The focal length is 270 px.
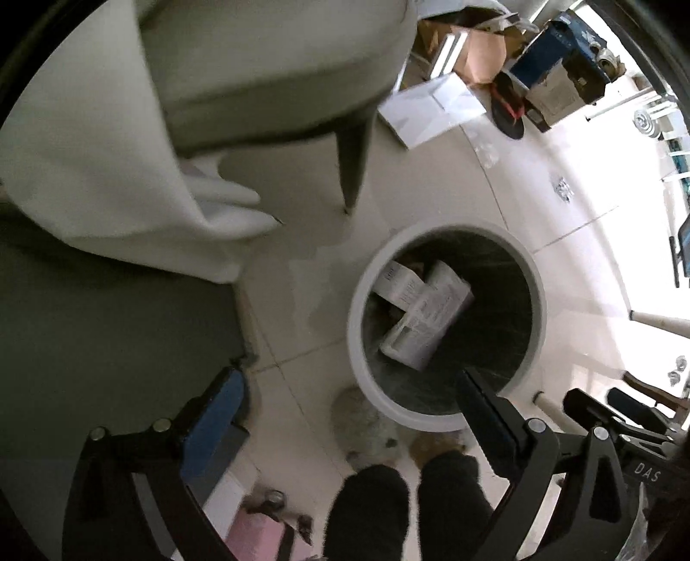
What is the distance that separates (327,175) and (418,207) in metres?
0.197

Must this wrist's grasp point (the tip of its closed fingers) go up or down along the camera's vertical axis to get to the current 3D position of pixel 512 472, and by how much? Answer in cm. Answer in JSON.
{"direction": "down", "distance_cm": 2.0}

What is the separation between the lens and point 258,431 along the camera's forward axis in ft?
1.830

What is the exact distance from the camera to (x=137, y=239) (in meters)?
0.193

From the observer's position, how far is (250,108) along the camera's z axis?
0.302 feet

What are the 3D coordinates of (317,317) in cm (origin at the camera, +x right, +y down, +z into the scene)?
(-6.0, 5.0, 53.2)

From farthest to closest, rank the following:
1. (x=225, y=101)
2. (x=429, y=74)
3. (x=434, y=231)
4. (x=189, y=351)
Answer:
1. (x=429, y=74)
2. (x=189, y=351)
3. (x=434, y=231)
4. (x=225, y=101)

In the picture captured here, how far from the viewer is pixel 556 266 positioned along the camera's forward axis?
0.524 m

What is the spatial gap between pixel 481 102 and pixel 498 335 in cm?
57.9

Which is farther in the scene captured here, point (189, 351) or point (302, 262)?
point (302, 262)

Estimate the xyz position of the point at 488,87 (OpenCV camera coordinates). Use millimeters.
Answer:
(379, -549, 472)

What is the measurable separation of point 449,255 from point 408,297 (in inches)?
4.47

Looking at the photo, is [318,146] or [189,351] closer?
[189,351]

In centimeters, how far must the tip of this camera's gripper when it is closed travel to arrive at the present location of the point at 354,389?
43.8

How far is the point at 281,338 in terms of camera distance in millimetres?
535

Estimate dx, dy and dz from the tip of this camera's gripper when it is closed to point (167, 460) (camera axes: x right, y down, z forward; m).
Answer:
(-0.050, 0.012, -0.080)

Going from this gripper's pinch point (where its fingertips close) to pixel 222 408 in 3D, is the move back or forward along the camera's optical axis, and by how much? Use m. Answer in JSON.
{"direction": "back", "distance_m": 0.043}

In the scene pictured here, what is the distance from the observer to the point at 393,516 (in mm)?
340

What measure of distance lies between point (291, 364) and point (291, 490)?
402mm

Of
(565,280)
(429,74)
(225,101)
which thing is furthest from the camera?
(565,280)

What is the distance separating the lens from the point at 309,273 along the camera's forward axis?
0.522 metres

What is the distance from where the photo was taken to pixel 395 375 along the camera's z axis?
341 mm

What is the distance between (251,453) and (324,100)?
0.727 meters

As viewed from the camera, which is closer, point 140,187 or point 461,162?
point 140,187

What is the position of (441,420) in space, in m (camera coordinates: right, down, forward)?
(0.113, 0.153, 0.279)

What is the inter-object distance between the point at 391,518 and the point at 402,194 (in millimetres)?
620

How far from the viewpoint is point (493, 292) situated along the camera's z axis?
339mm
